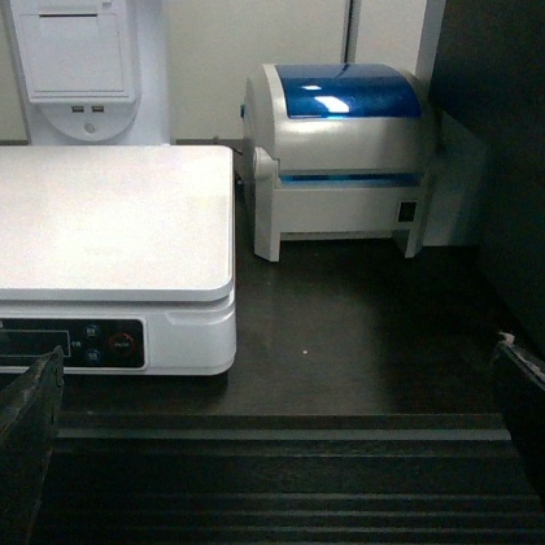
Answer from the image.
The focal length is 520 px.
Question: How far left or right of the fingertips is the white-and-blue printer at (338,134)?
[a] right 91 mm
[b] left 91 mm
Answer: [a]

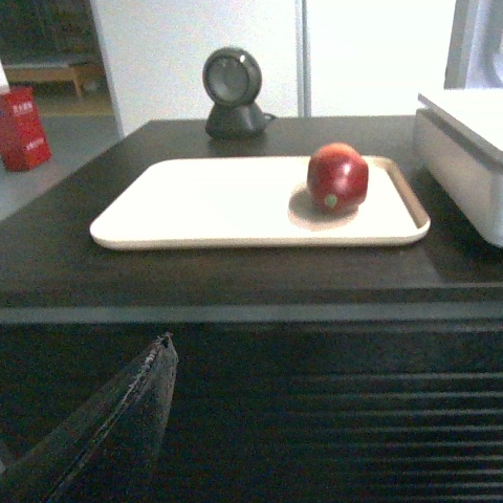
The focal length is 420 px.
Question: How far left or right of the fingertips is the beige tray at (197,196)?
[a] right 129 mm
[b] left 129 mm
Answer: [b]

